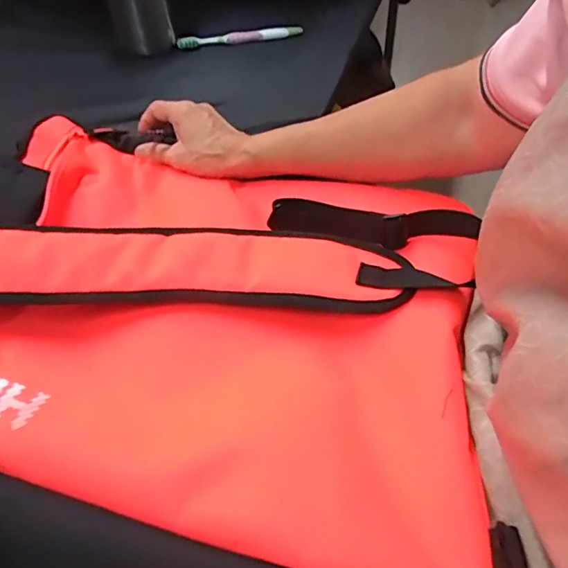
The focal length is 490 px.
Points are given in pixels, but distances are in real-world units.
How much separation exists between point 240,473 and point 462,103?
13.28 inches

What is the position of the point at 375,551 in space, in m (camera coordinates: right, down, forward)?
(0.052, 0.153, 0.277)

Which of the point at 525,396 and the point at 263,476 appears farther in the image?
the point at 263,476

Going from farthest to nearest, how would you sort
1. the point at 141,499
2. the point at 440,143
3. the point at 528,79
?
the point at 440,143 > the point at 528,79 > the point at 141,499

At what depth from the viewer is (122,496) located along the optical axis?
291 millimetres

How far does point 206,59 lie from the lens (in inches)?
27.93

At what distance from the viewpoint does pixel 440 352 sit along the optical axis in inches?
13.59

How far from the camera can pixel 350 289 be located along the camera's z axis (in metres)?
0.382

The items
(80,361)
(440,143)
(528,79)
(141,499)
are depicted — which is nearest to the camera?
(141,499)

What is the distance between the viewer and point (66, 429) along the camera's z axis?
32.0 cm

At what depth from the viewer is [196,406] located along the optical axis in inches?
13.41

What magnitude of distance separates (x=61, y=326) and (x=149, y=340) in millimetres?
78

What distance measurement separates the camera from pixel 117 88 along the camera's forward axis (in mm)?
667

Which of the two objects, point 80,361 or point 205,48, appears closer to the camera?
point 80,361

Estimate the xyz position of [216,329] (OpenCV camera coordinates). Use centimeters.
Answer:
(-5.5, 3.7, 39.3)

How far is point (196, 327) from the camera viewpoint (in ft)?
1.286

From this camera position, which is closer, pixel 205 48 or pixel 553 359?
pixel 553 359

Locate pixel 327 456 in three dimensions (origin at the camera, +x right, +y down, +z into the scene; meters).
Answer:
(0.028, 0.109, 0.305)

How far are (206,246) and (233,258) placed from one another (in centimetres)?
2.7

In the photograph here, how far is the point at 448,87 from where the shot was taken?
1.340ft

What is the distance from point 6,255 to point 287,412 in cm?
24.4

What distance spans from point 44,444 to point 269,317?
0.183 m

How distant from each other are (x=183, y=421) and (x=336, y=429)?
4.08 inches
